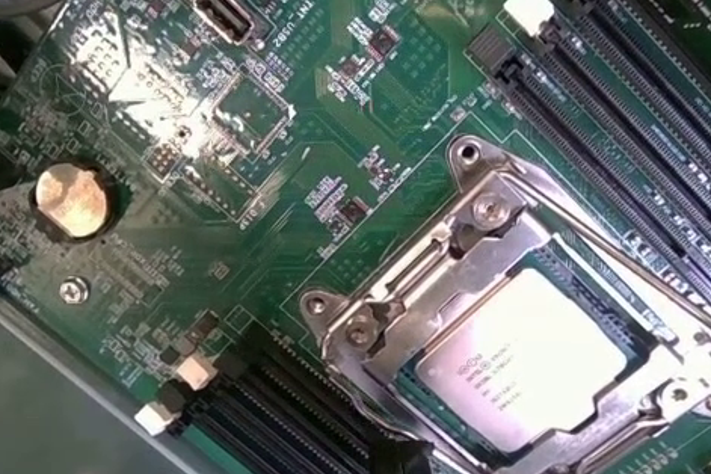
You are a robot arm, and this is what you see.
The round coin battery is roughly 2.0 cm across.
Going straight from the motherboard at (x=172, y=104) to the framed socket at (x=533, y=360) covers 11.2 cm.
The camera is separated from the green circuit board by 14.4 cm.
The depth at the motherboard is 14.9 cm.
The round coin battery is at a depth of 15.6 cm.
